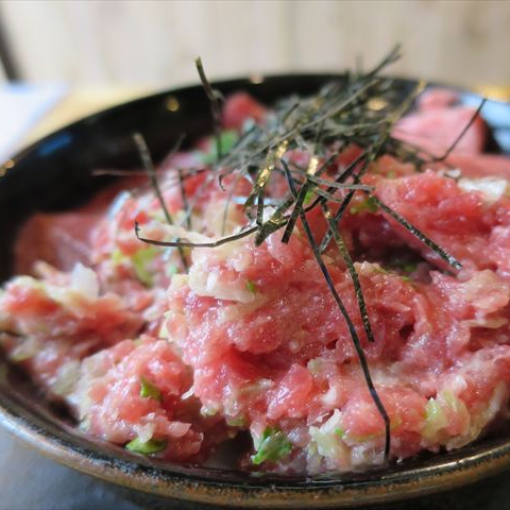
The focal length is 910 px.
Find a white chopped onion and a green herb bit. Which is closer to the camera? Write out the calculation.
White chopped onion: pixel (486, 187), depth ≈ 20.6 cm
Green herb bit: pixel (272, 446), depth ≈ 18.1 cm
Compare the depths: 18.1 < 20.6
Closer: green herb bit
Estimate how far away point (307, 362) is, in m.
0.186
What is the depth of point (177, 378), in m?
0.190
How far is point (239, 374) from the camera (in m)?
0.183
